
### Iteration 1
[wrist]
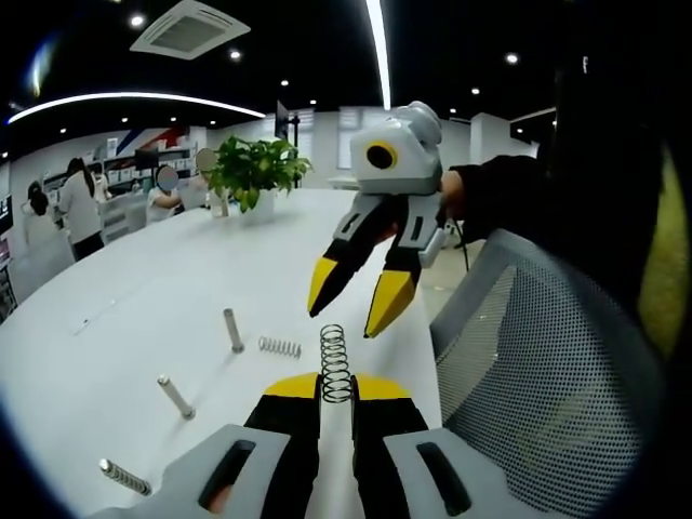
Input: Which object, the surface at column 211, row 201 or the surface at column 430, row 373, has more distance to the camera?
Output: the surface at column 211, row 201
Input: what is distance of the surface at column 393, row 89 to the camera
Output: 3.577 meters

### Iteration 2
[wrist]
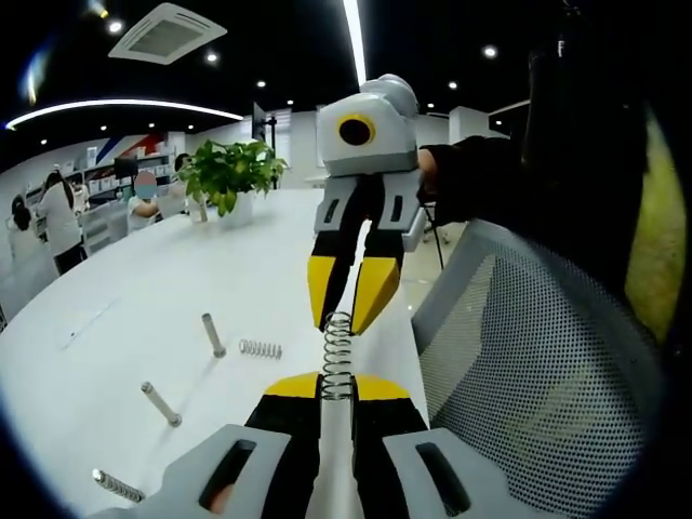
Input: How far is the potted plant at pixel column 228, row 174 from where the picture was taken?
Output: 0.634 meters
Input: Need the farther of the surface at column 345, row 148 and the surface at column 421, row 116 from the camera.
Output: the surface at column 421, row 116
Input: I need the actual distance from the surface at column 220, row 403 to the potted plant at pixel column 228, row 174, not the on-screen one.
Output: 0.681 meters
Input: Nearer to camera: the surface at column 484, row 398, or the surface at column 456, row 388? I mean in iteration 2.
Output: the surface at column 484, row 398
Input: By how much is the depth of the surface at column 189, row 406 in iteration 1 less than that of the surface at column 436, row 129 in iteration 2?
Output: 4.190 meters

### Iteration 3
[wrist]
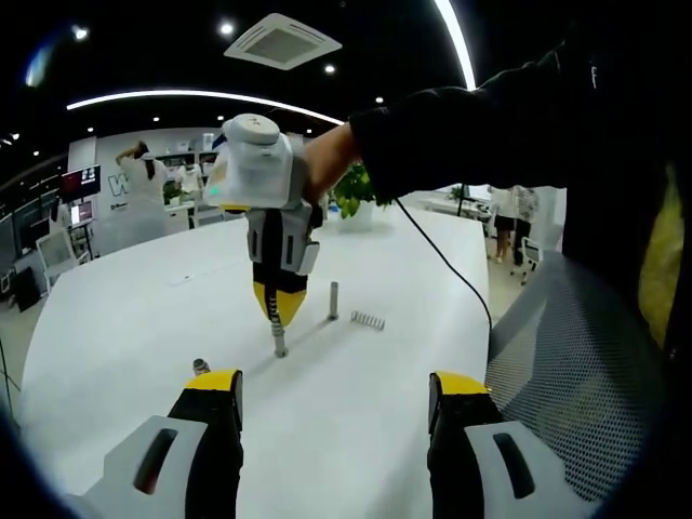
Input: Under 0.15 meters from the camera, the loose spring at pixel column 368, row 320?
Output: no

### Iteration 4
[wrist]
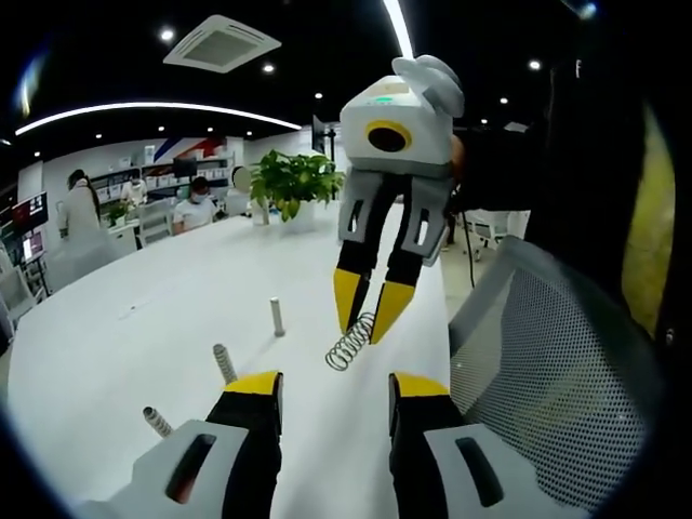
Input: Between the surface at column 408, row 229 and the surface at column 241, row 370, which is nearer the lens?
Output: the surface at column 408, row 229
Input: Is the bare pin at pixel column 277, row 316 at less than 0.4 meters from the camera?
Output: yes
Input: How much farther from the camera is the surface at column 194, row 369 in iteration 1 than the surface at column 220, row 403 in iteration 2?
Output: 0.033 meters
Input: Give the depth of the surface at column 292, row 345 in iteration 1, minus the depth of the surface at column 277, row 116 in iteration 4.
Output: -4.257 meters

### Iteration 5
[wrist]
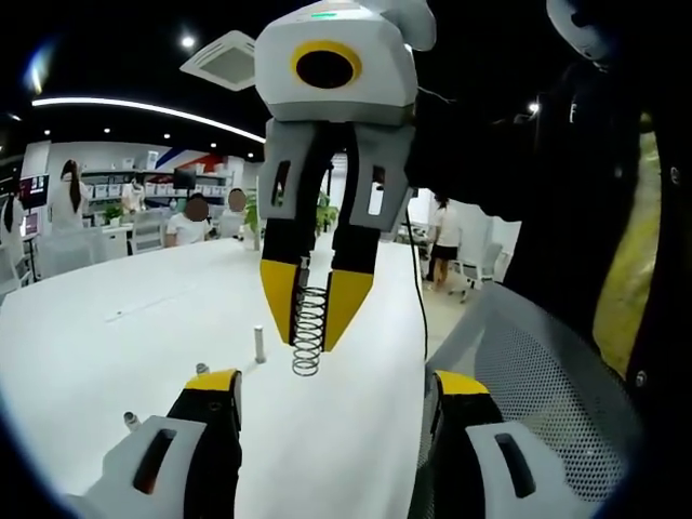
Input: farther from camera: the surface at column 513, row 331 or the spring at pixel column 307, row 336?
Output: the surface at column 513, row 331
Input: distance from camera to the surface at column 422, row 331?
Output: 0.448 meters
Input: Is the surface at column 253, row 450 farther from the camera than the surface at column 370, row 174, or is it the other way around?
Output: the surface at column 253, row 450

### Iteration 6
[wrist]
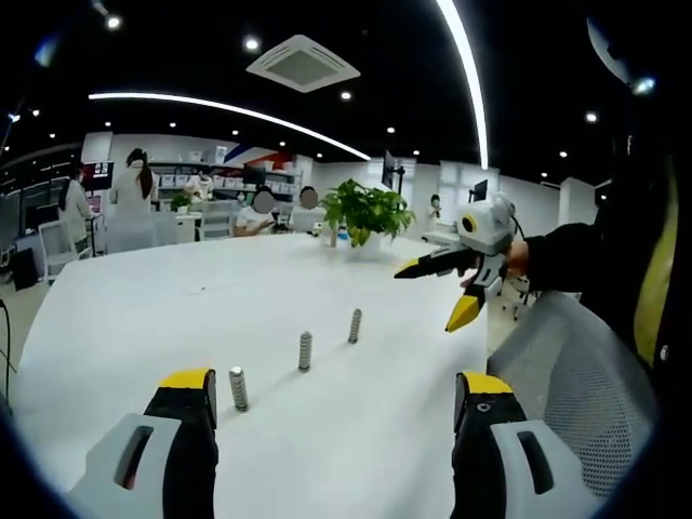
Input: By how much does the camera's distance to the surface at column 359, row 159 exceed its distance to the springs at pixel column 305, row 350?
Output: 5.384 meters
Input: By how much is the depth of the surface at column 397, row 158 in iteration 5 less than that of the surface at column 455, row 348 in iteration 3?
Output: 0.169 meters
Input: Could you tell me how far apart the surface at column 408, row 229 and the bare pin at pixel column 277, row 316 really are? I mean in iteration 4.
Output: 0.222 meters
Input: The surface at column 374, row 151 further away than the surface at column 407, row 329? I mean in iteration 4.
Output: no
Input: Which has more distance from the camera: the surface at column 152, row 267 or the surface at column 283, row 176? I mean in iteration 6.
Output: the surface at column 283, row 176
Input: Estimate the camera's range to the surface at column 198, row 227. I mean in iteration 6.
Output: 2.583 meters
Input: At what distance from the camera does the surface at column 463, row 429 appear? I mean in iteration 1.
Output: 0.165 meters
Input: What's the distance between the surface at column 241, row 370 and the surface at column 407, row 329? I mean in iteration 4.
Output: 0.240 meters
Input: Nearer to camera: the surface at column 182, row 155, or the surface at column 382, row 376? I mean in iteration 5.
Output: the surface at column 382, row 376
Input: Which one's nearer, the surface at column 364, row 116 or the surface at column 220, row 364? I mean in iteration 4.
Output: the surface at column 364, row 116
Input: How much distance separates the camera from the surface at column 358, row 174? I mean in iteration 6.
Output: 5.730 meters
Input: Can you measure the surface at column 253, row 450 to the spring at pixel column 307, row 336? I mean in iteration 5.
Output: 0.161 meters
